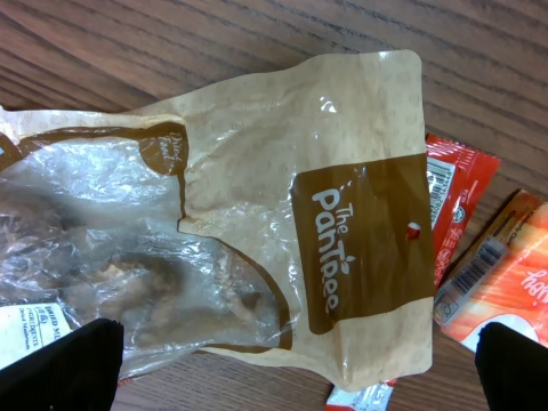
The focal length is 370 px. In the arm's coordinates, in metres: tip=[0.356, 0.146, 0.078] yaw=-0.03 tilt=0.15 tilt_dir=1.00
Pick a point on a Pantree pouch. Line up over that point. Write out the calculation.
Pantree pouch: at (281, 228)
Where the gripper would land: (290, 248)
Gap right in the picture: about -0.004 m
Gap up in the picture: about 0.008 m
Picture right, in the arm's axes = (cos(yaw), sin(yaw)) = (cos(-0.03), sin(-0.03)) = (1.000, -0.030)
Picture up, in the arm's axes = (-sin(yaw), cos(yaw)) = (0.030, 1.000)
Move = gap right * picture right + gap up * picture up = -0.004 * (1.000, -0.030) + 0.008 * (0.030, 1.000) = (-0.004, 0.008) m
Target = tip + move = (0.356, 0.146) + (-0.004, 0.008) = (0.352, 0.154) m
Length of the move = sqrt((-0.004)^2 + 0.008^2) = 0.009 m
Lined up before the move (within 0.02 m)? 0.009 < 0.02, so yes
